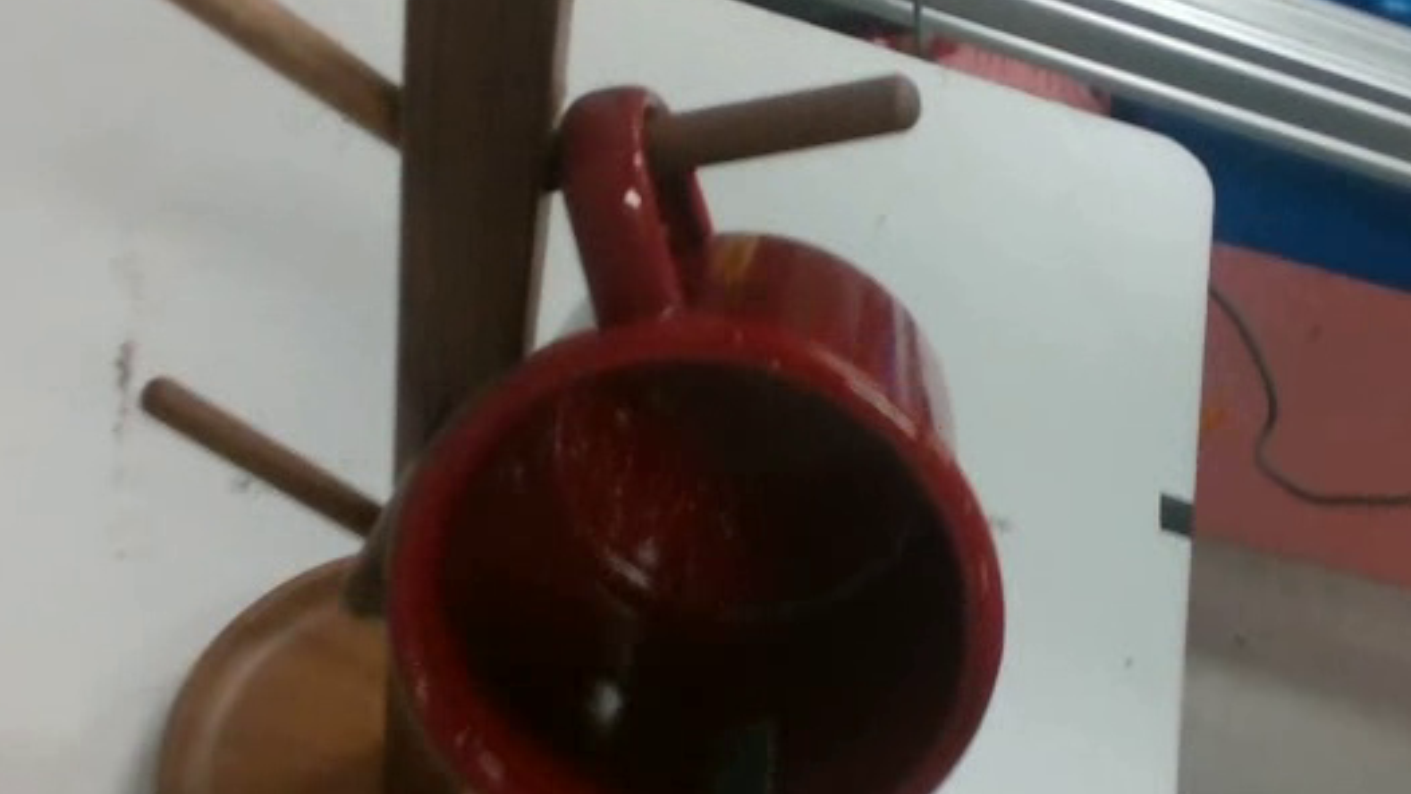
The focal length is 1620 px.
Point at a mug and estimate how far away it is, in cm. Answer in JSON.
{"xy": [701, 527], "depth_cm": 33.8}
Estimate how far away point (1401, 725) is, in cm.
124.2
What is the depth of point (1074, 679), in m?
0.558
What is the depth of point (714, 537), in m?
0.339
